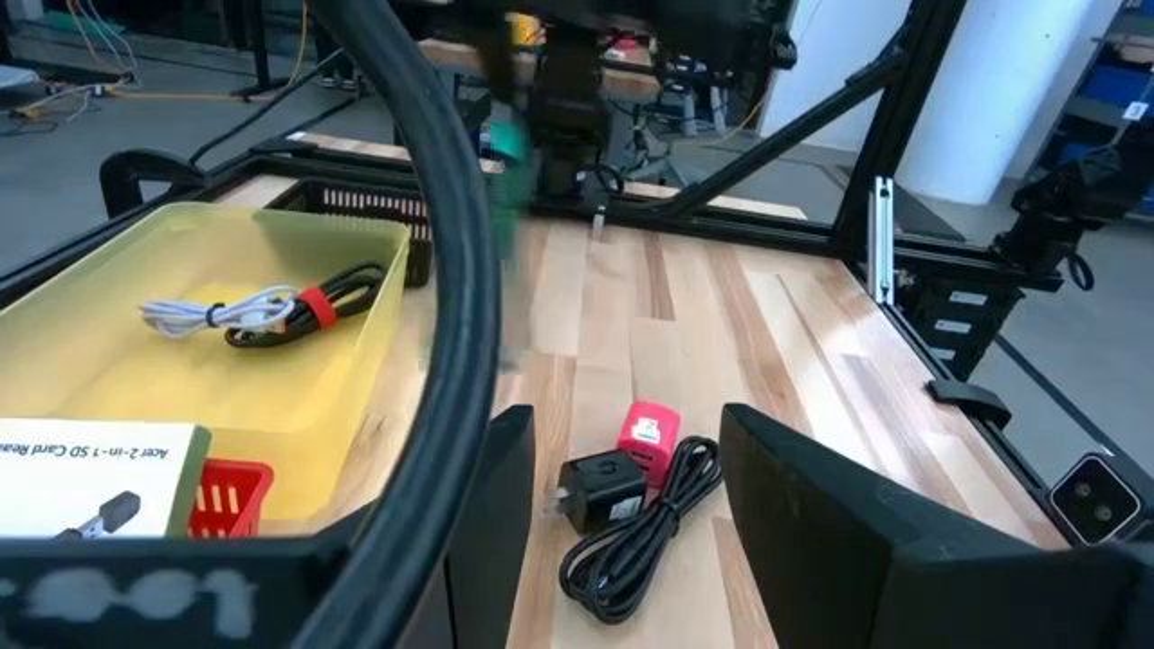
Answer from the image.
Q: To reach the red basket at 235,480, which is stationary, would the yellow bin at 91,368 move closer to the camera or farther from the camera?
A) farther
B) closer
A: B
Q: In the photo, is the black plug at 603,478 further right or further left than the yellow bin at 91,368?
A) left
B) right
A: B
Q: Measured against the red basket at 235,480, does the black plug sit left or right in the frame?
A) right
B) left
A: A
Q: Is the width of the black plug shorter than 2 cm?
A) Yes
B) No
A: B
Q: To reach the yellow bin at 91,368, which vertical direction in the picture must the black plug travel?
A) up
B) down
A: A
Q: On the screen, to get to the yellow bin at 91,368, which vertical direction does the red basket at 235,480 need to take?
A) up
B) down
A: A
